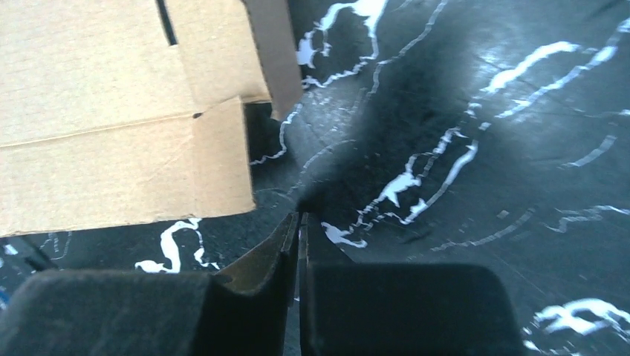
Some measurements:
Q: For alignment with the box @ (132,74), what lateral step should the arm take? Give it in millimetres. Roughly is fine.
A: 74 to the left
Q: From where this photo was taken, how far away is the box @ (132,74)? Give it in millimetres. Roughly is fine. Number only.
A: 144
